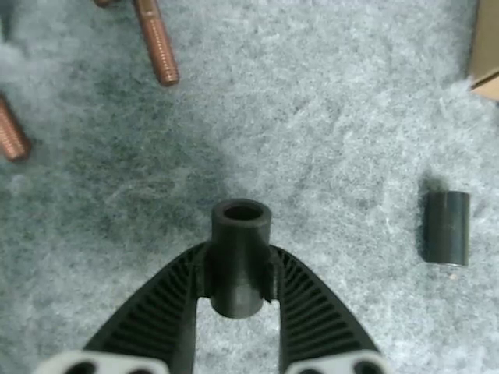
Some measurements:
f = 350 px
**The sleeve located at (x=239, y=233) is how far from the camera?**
0.10 m.

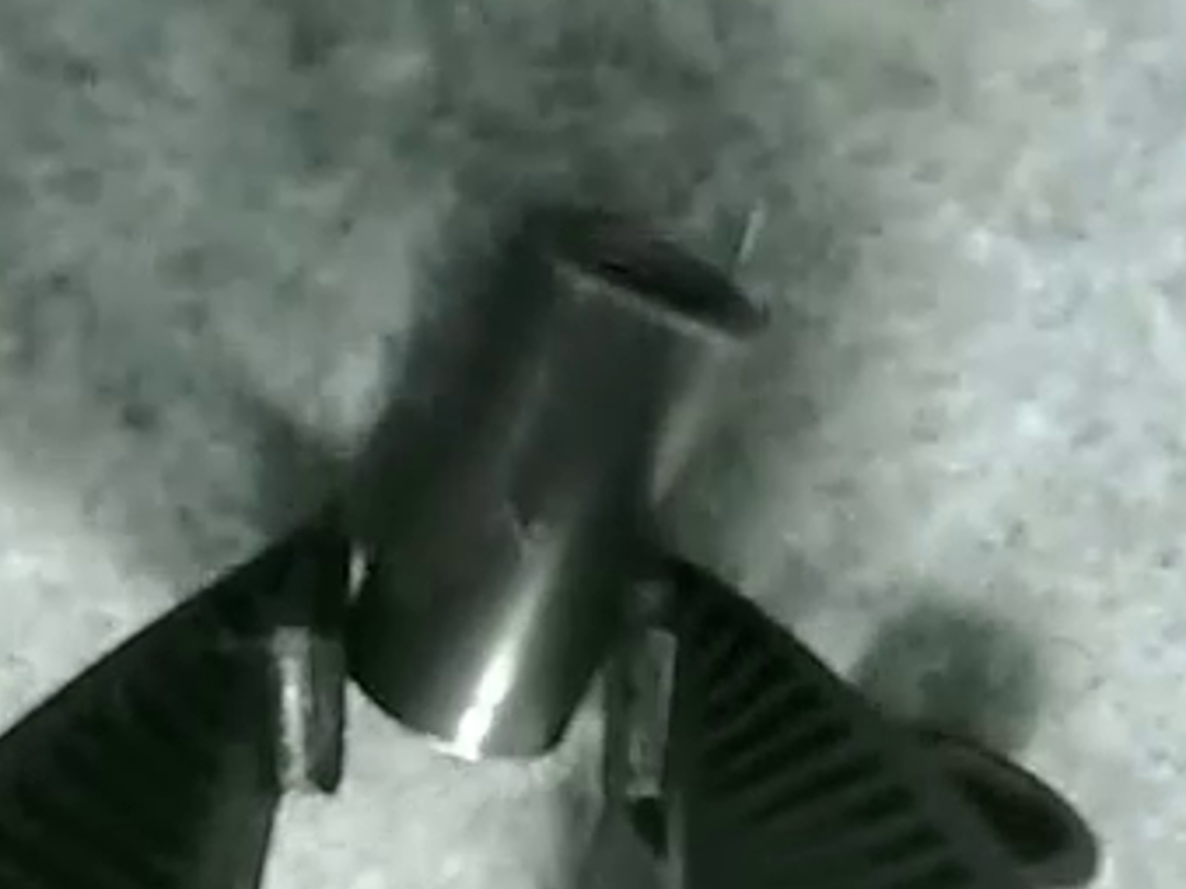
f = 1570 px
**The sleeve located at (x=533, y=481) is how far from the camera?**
0.11 m.

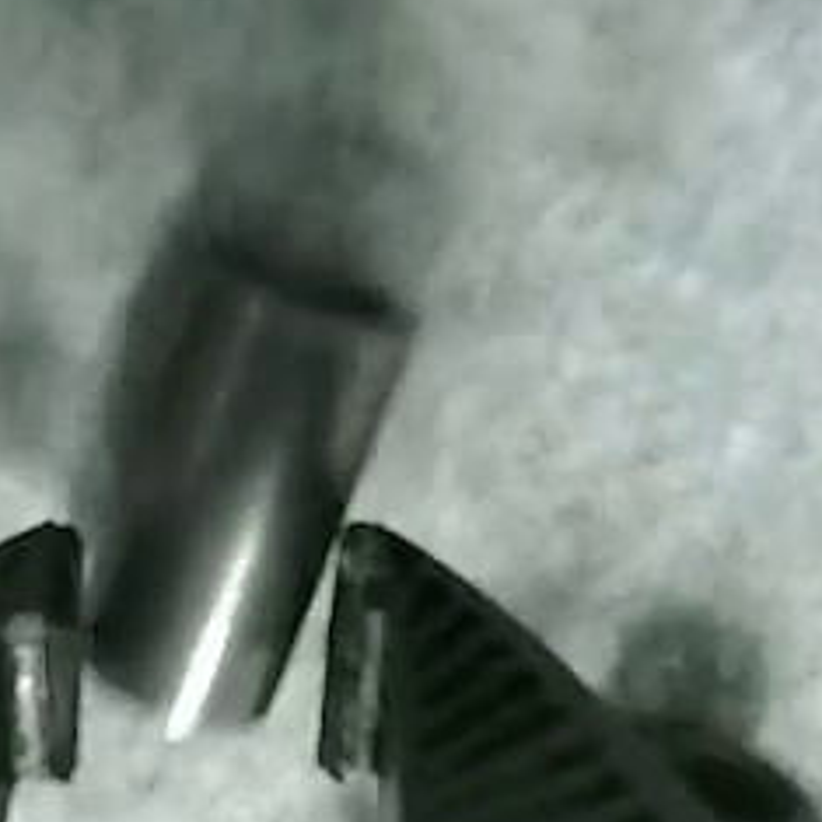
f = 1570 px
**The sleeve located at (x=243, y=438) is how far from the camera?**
0.12 m.

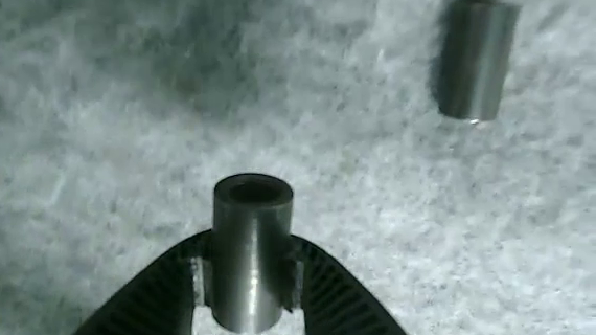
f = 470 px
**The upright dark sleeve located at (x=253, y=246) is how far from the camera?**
0.10 m.

